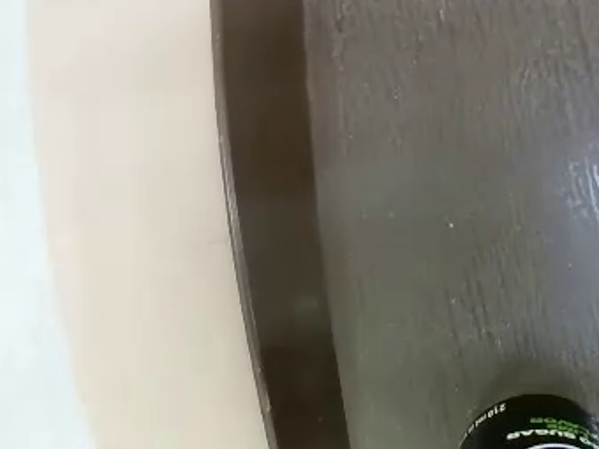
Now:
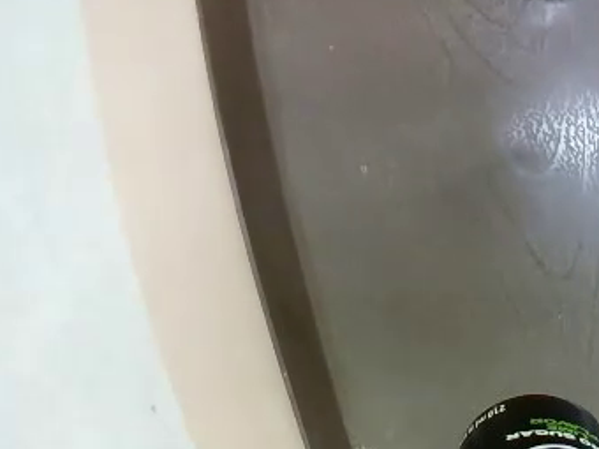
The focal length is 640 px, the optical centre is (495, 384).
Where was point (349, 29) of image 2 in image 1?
[494, 195]
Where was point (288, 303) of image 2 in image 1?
out of view
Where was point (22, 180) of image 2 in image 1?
out of view
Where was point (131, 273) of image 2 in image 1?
out of view
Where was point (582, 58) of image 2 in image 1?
out of view
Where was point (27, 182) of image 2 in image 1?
out of view
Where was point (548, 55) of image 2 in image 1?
out of view
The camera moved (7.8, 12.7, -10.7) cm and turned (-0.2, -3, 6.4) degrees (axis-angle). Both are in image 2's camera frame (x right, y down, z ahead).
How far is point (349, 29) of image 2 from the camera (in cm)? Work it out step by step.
Same point in image 1: (494, 195)
Lens distortion: too large to triangulate
Estimated depth ≈ 28.9 cm
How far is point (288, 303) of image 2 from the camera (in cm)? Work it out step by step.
Same point in image 1: out of view, so can't triangulate
Estimated depth ≈ 34.0 cm
